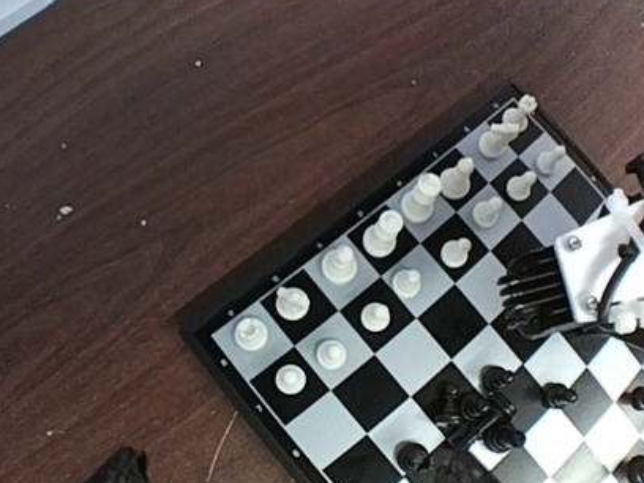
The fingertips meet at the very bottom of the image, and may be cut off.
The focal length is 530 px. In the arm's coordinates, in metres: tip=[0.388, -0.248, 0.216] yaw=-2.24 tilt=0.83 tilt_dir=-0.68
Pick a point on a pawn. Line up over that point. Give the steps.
Pawn: pixel (419, 202)
Where the gripper would land: (288, 440)
Error right in the picture ≈ 0.075 m
Error up in the picture ≈ 0.134 m
Picture right, in the arm's axes = (cos(yaw), sin(yaw)) = (cos(-2.24), sin(-2.24)) = (-0.620, -0.784)
Picture up, in the arm's axes = (-sin(yaw), cos(yaw)) = (0.784, -0.620)
Move = error right · picture right + error up · picture up = 0.075 · (-0.620, -0.784) + 0.134 · (0.784, -0.620) = (0.059, -0.142) m
Target = tip + move = (0.388, -0.248) + (0.059, -0.142) = (0.447, -0.390) m
Distance to move = √(0.059² + (-0.142)²) = 0.154 m
Lined up before the move (within 0.02 m)? 0.154 ≥ 0.02, so no
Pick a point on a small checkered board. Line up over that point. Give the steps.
Small checkered board: pixel (333, 433)
Where the gripper would land: (288, 440)
Error right in the picture ≈ 0.024 m
Error up in the picture ≈ 0.004 m
Picture right, in the arm's axes = (cos(yaw), sin(yaw)) = (cos(-2.24), sin(-2.24)) = (-0.620, -0.784)
Picture up, in the arm's axes = (-sin(yaw), cos(yaw)) = (0.784, -0.620)
Move = error right · picture right + error up · picture up = 0.024 · (-0.620, -0.784) + 0.004 · (0.784, -0.620) = (-0.012, -0.021) m
Target = tip + move = (0.388, -0.248) + (-0.012, -0.021) = (0.376, -0.269) m
Distance to move = √((-0.012)² + (-0.021)²) = 0.024 m
Lined up before the move (within 0.02 m)? 0.024 ≥ 0.02, so no
